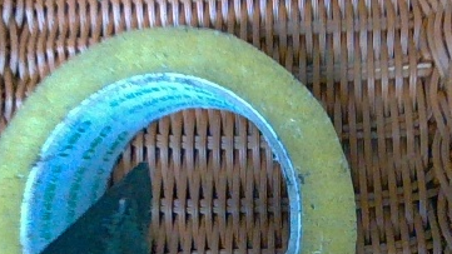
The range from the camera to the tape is 14.9 centimetres.
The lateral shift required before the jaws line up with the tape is 6.8 centimetres to the left.
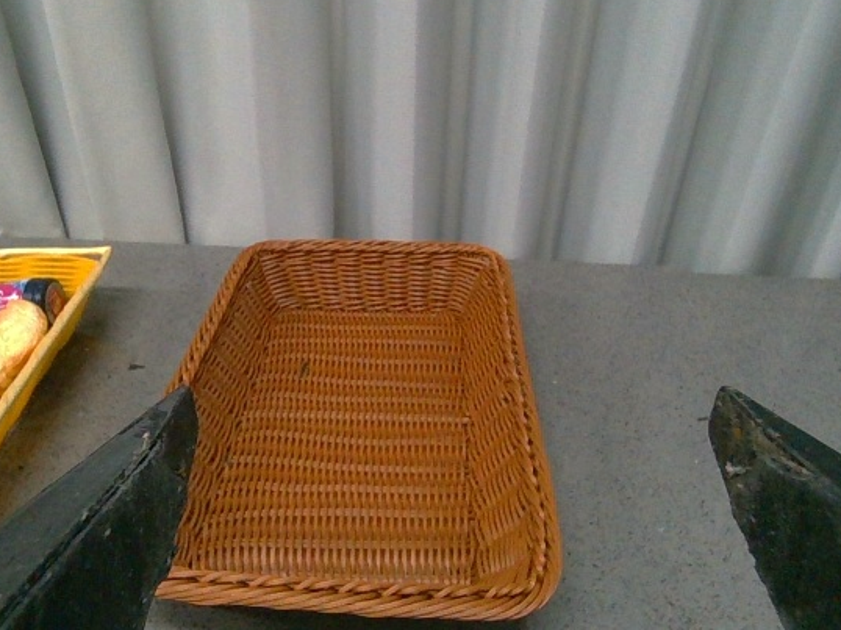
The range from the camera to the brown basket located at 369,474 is 42.1 centimetres.
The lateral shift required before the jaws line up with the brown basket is 2.2 centimetres to the left.
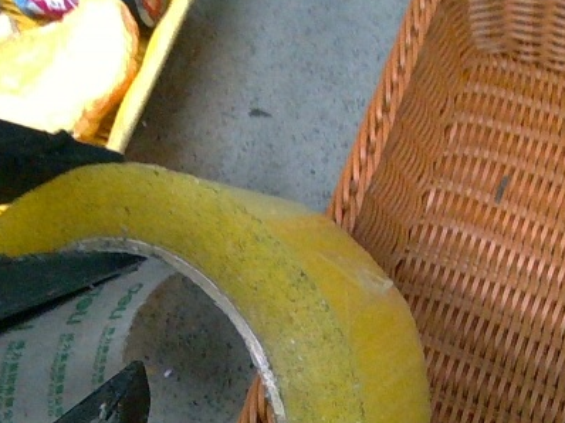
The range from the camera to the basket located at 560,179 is 30.4 centimetres.
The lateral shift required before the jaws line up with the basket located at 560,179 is 11.8 centimetres to the right.
